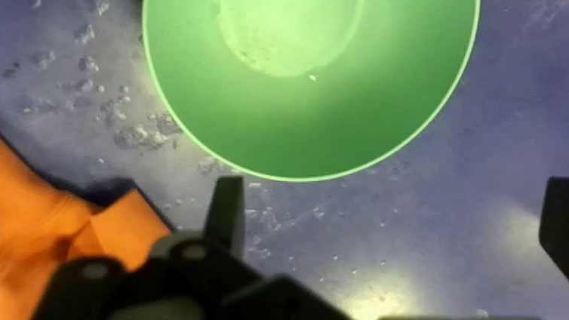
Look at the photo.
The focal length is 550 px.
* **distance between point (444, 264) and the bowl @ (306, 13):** 234 millimetres
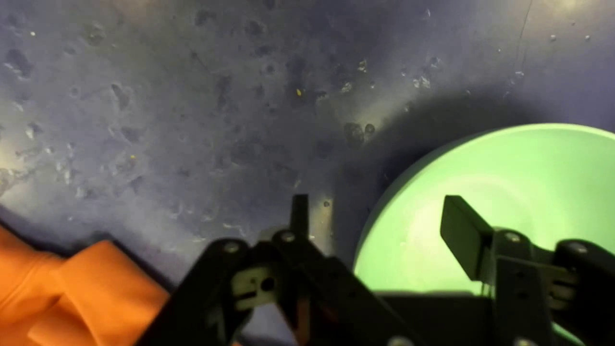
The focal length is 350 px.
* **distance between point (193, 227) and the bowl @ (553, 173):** 215 millimetres
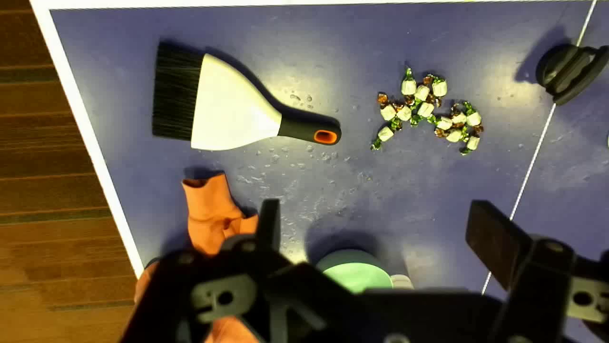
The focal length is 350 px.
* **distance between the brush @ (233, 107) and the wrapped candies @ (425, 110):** 295 millimetres
